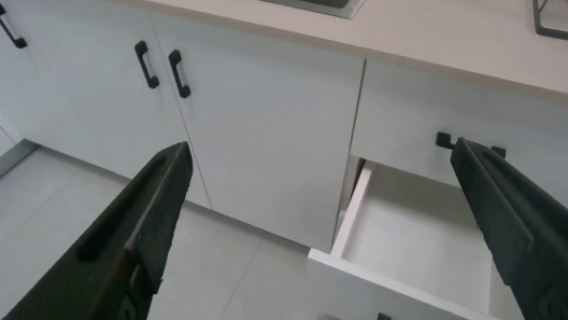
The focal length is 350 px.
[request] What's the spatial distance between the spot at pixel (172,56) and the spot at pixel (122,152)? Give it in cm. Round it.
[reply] Estimated: 51 cm.
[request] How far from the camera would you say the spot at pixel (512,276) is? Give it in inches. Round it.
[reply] 4 in from the camera.
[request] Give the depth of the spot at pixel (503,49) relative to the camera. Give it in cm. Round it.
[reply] The camera is 51 cm from the spot at pixel (503,49).
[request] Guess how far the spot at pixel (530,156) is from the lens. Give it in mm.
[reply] It's 537 mm away.
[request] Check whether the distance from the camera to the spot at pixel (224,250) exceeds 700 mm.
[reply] yep
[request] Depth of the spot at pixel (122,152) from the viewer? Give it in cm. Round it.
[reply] Roughly 107 cm from the viewpoint.
